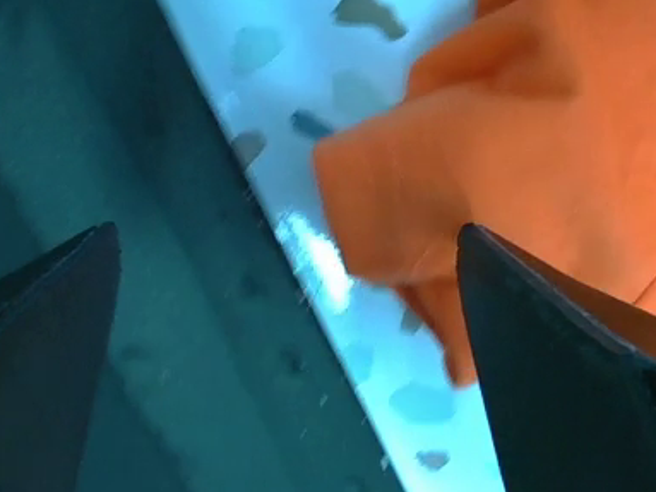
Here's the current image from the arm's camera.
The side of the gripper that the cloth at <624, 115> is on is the right.
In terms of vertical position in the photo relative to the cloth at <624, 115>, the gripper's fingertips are further down.
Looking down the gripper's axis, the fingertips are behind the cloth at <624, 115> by 1.1 inches.
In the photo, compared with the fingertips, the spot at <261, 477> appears lower.
